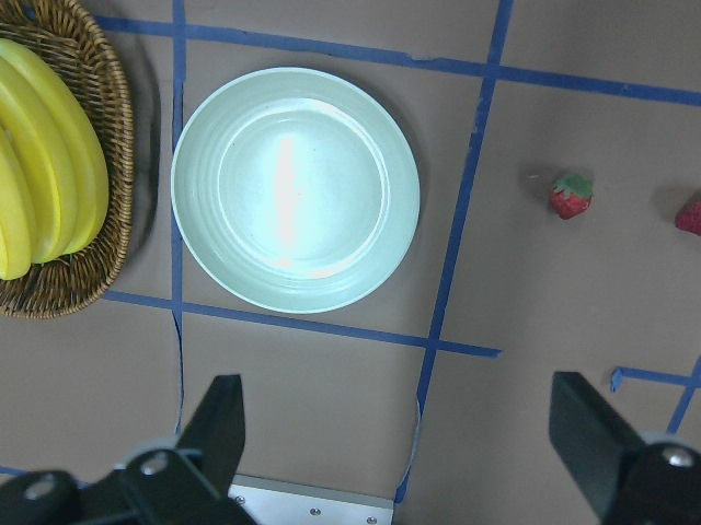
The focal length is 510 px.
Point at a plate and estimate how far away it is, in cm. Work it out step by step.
Pixel: (296, 177)
Opposite edges: (172, 190), (418, 190)
Apparent span = 418 - 172 = 246 px
Actual span ≈ 19.3 cm
Depth = focal length * actual span / apparent span = 510 * 19.3 / 246 = 40.0 cm
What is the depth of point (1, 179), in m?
0.33
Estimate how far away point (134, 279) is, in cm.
46.4
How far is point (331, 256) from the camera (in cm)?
43.1
